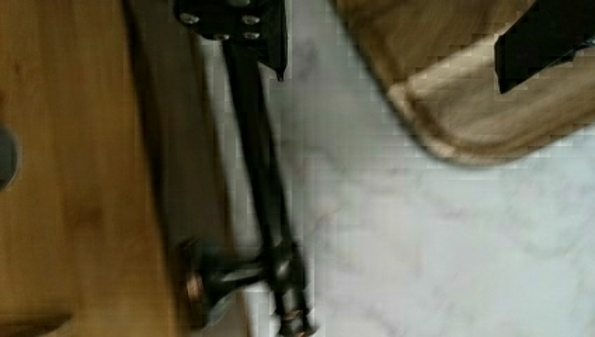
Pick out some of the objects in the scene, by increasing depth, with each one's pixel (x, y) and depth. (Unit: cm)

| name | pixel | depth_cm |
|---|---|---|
| black metal handle | [271, 267] | 25.0 |
| wooden tray | [432, 59] | 31.8 |

